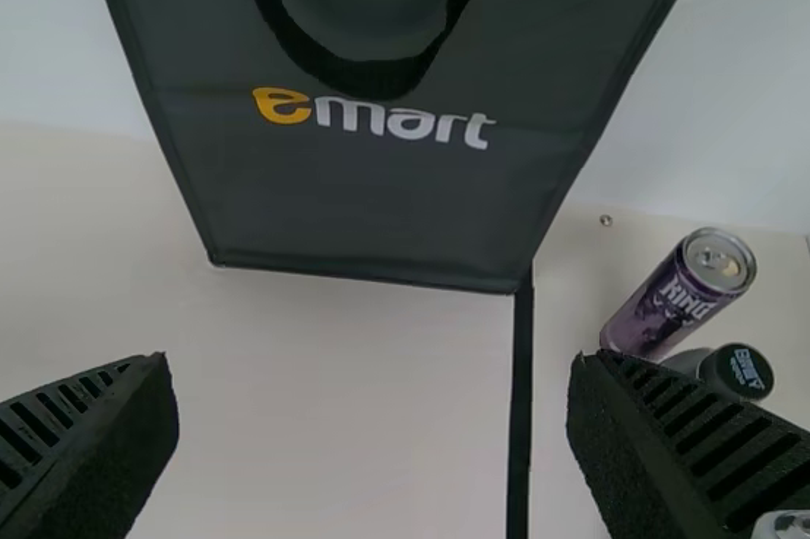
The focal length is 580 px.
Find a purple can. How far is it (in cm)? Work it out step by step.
Position in the image: (709, 269)
Edge pixels: (652, 275), (701, 323)
Size in the image = √((701 - 652)² + (323 - 275)²) = 69 px
Physical size ≈ 5.1 cm
Distance = focal length × physical size / size in the image = 580 × 5.1 / 69 = 42.9 cm
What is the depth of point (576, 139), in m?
0.372
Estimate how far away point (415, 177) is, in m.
0.417
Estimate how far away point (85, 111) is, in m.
0.563
